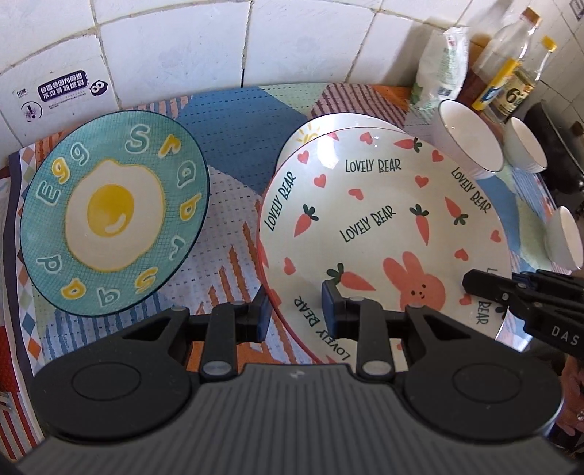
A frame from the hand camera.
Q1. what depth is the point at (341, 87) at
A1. 331 mm.

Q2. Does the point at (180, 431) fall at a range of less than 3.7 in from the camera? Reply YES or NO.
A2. YES.

